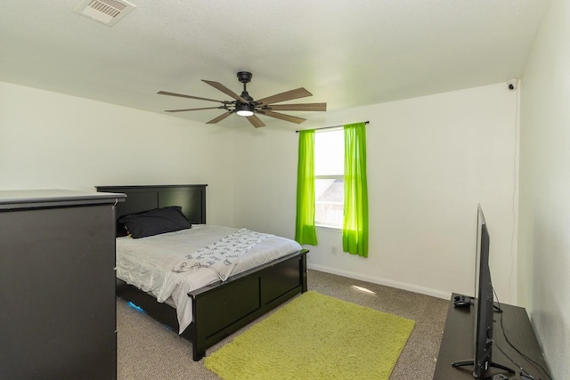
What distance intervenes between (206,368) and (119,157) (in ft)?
9.90

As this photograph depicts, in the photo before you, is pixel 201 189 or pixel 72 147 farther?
pixel 201 189

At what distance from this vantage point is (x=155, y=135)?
4.12m

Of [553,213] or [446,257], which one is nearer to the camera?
[553,213]

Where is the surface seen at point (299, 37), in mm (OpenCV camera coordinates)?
(108, -1122, 1972)

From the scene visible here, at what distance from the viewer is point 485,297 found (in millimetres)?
1142

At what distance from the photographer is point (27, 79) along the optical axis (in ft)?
9.12

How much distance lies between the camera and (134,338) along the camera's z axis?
239cm

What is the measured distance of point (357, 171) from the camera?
3703 millimetres

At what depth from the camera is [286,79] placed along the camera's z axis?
2756 millimetres

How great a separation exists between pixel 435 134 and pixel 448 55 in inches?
45.3

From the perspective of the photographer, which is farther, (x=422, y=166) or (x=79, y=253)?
(x=422, y=166)

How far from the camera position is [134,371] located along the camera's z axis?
198 cm

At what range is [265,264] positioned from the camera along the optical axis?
9.24 ft

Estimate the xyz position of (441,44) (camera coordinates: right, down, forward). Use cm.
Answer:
(122, -113, 208)

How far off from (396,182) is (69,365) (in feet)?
11.3

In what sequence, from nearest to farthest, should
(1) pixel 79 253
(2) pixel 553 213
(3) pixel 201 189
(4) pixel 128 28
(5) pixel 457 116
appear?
(1) pixel 79 253 → (2) pixel 553 213 → (4) pixel 128 28 → (5) pixel 457 116 → (3) pixel 201 189

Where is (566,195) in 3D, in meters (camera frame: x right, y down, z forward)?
(1.26, 0.02, 1.20)

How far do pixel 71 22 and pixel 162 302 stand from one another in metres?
2.19

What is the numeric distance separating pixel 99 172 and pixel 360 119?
3.59 m

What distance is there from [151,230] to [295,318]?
7.00 feet

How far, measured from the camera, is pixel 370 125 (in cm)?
364

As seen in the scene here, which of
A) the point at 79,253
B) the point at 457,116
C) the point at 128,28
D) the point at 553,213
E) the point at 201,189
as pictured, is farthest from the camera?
the point at 201,189
